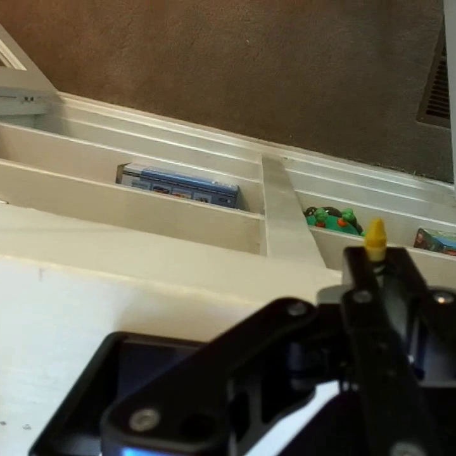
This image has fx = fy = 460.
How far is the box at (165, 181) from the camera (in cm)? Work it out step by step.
True size ≈ 20.3 cm
Endpoints: (117, 171), (238, 197)
Size in pixels = √((238 - 117)² + (197 - 171)²) = 124 px
Distance from the camera = focal length · true size / size in pixels = 460 · 20.3 / 124 = 75.3 cm
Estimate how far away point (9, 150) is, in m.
0.786
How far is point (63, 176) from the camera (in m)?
0.542
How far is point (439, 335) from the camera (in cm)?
11.0
